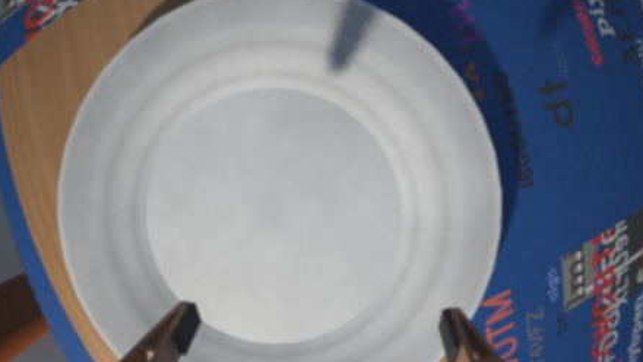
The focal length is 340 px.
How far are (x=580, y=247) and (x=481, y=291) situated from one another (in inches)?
3.91

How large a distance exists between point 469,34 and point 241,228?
0.538 ft

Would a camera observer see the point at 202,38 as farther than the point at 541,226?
No

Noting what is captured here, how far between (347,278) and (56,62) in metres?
0.21

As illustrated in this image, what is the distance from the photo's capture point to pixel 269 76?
0.518 ft

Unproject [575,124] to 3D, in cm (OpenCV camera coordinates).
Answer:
(16.5, -4.1, 17.7)

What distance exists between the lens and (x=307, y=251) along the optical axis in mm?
165

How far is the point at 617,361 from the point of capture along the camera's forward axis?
193mm

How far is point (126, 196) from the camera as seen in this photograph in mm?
154

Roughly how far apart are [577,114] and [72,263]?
316mm

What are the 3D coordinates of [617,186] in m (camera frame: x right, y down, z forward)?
(0.217, -0.002, 0.182)

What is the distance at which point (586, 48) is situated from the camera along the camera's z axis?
0.17m

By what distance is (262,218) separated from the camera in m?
0.16

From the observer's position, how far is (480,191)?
15.6 centimetres

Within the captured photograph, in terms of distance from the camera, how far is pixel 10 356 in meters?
0.24
